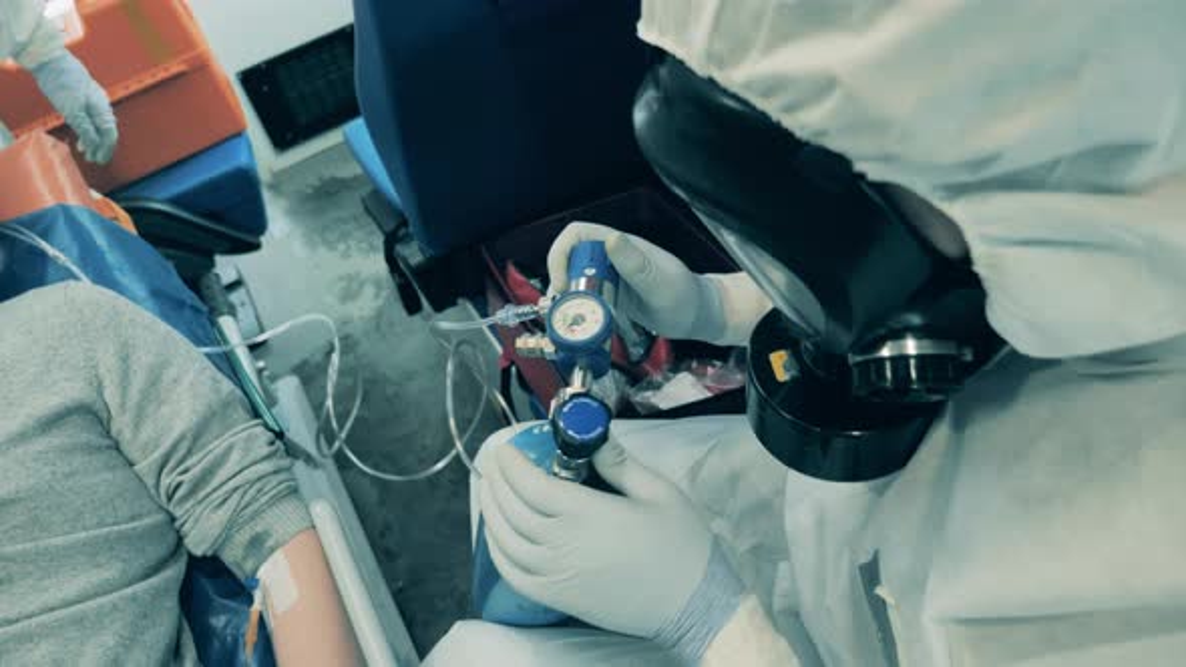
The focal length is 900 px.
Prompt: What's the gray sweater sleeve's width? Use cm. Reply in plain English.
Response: The gray sweater sleeve is roughly 13.7 centimetres across.

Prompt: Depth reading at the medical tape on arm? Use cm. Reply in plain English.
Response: The medical tape on arm is at a depth of 92.7 centimetres.

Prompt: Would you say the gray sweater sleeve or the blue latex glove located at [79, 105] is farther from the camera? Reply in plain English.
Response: In this photo, of the gray sweater sleeve and the blue latex glove located at [79, 105], the more distant one is the blue latex glove.

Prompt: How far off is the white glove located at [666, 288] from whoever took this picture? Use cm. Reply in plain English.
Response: The range from the camera to the white glove located at [666, 288] is 83.1 centimetres.

